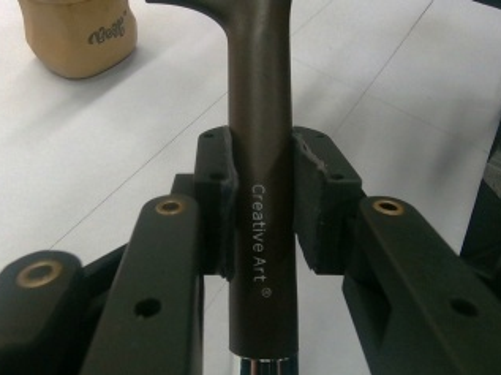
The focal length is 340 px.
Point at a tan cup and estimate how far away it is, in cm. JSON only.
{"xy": [78, 37], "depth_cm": 24.5}
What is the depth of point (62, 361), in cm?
5.4
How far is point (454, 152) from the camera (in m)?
0.267
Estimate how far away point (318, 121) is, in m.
0.273
